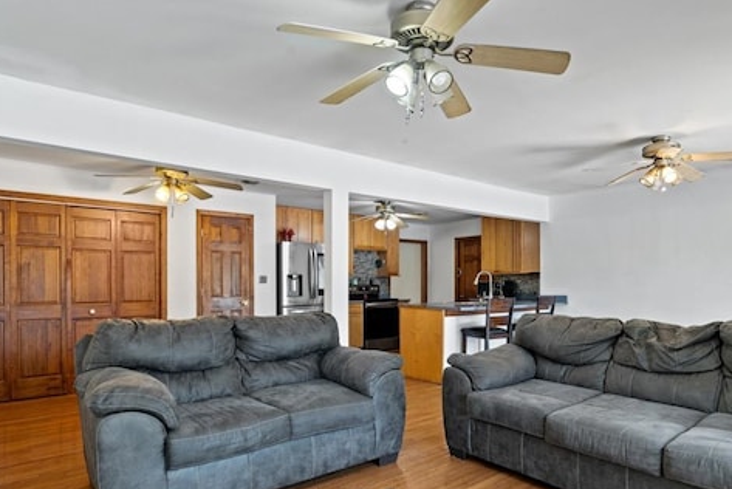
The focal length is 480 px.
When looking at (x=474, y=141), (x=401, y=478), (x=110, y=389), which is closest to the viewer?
(x=110, y=389)

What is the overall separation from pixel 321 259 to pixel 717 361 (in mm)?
5029

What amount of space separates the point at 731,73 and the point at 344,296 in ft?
10.5

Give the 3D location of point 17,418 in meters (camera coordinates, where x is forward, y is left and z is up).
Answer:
(4.27, 2.93, -1.49)

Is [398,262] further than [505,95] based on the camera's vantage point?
Yes

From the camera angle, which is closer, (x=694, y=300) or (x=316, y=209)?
(x=694, y=300)

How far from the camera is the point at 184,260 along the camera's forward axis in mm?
5868

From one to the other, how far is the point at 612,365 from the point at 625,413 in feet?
2.02

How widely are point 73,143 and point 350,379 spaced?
2.29 meters

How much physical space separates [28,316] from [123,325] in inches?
111

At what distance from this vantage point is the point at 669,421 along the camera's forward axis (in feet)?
7.55

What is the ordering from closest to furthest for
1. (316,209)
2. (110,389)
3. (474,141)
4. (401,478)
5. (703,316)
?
(110,389) < (401,478) < (474,141) < (703,316) < (316,209)

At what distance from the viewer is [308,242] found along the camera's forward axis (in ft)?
22.8

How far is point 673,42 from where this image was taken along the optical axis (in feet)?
7.72

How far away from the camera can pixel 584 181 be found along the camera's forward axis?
5612 millimetres

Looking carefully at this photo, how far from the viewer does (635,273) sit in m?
5.72

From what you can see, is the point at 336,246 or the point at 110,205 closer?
the point at 336,246

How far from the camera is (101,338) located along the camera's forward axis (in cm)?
285

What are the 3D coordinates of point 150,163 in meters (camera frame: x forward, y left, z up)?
(3.58, 1.49, 0.56)

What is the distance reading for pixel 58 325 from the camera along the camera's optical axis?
5.16 metres

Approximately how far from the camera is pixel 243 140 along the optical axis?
12.9ft

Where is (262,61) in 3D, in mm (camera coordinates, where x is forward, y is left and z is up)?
(2736, 546, 982)

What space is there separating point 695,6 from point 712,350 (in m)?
1.86
